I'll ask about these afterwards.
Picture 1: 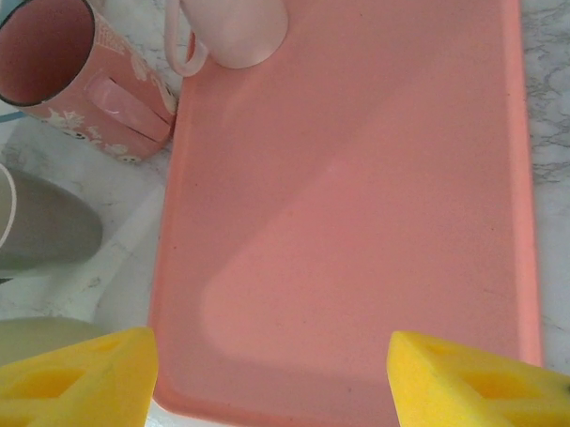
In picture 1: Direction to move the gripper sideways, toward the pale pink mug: left.
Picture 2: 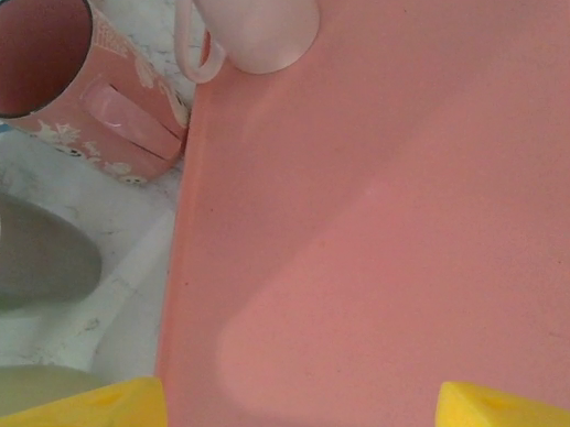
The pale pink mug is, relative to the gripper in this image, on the left.
